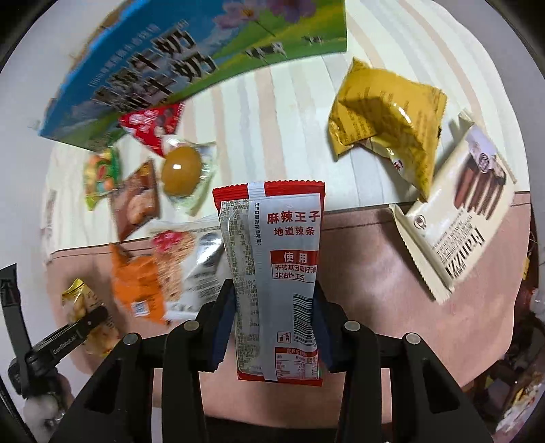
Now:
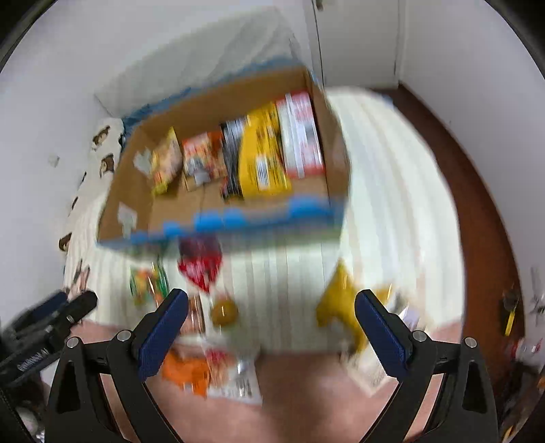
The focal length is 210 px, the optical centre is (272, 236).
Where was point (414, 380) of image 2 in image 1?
on the gripper
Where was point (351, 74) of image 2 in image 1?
out of view
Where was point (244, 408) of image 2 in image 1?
hidden
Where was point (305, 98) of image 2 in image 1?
out of view
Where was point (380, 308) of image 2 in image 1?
on the gripper
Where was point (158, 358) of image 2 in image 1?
on the gripper
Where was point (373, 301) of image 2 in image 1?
on the gripper
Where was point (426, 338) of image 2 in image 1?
on the gripper
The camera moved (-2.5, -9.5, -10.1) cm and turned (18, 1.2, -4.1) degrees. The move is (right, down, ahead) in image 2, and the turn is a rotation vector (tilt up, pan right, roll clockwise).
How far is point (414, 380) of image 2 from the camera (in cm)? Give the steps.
Match in image 1: it moves with the camera, so can't triangulate
Estimated depth ≈ 4.3 cm
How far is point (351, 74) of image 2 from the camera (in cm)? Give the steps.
Match in image 1: out of view, so can't triangulate
Estimated depth ≈ 157.7 cm
